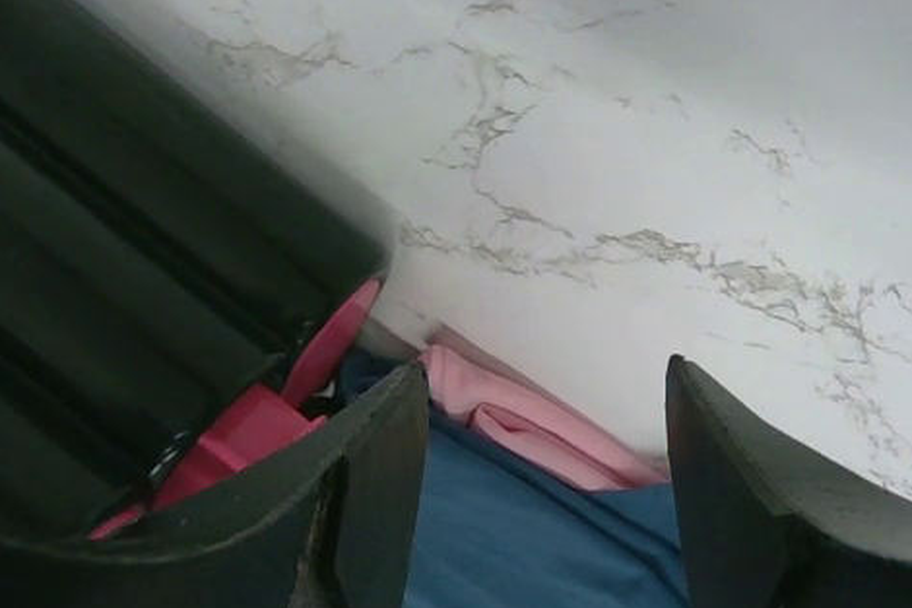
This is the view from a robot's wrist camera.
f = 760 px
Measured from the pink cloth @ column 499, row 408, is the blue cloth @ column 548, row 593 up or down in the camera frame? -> Down
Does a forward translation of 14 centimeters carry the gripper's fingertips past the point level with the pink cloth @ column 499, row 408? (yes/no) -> Yes
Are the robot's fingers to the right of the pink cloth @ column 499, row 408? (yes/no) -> Yes
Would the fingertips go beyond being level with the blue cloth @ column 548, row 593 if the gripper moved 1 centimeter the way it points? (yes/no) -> No
